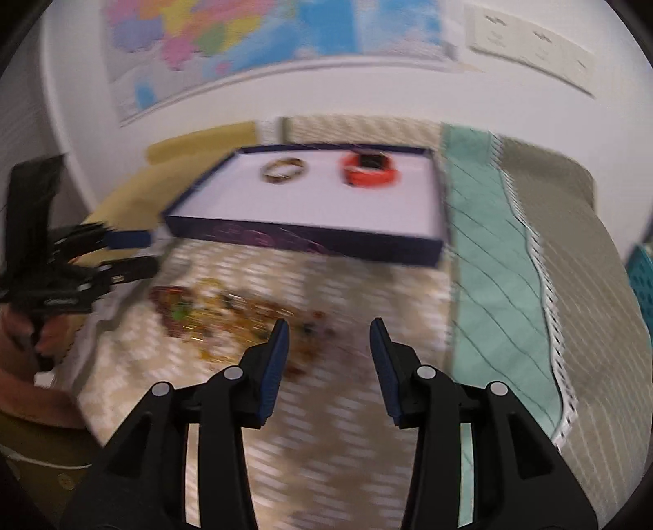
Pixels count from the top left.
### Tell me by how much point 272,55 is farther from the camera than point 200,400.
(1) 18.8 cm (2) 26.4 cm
2

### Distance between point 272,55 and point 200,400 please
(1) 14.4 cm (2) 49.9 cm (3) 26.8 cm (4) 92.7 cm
2

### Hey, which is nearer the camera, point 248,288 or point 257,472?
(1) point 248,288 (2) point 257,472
2

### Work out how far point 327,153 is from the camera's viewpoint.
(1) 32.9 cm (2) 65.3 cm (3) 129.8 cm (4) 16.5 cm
1

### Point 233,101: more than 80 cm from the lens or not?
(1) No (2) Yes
1

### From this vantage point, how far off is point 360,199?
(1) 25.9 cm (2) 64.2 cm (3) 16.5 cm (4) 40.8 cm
1

